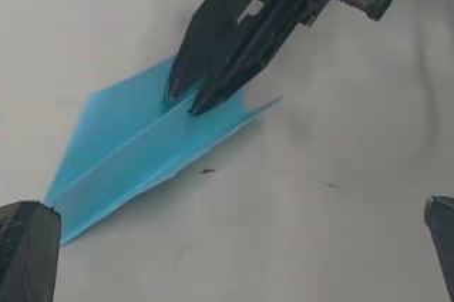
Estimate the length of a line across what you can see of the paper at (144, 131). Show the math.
Real size ≈ 5.0 cm
Edge pixels: (115, 85), (172, 176)
Apparent size = √((172 − 115)² + (176 − 85)²) = 107 px
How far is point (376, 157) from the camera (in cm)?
26.9
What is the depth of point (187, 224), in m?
0.248
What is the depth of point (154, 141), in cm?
24.2
